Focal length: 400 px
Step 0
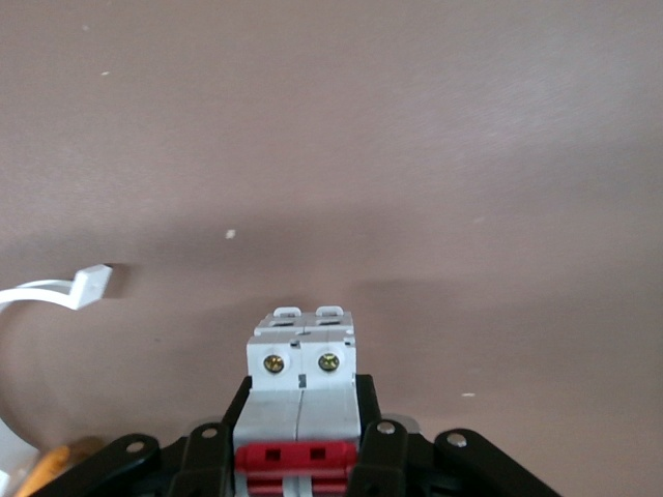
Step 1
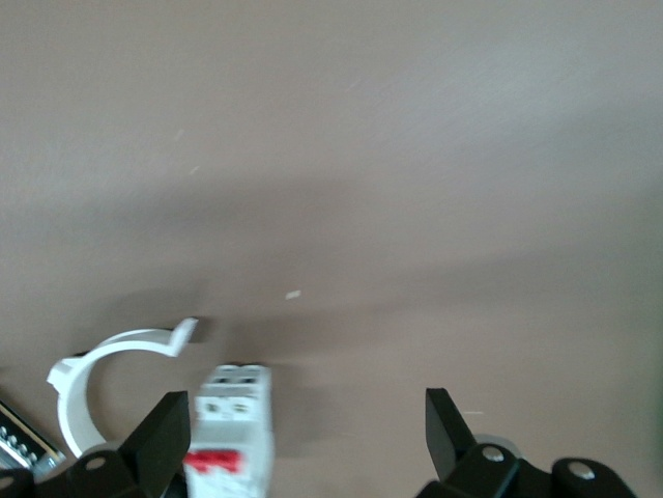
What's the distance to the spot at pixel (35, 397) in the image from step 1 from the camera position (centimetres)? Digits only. 29.4
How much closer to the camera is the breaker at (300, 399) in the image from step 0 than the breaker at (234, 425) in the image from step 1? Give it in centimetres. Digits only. 11.2
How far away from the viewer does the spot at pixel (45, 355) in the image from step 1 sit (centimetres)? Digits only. 28.6
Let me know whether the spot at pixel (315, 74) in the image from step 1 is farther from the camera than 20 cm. Yes
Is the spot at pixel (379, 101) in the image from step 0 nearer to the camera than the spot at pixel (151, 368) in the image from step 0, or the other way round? spot at pixel (379, 101) in the image from step 0
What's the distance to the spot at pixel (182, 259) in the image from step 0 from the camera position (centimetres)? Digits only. 21.9
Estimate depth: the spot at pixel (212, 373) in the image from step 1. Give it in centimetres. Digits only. 28.7
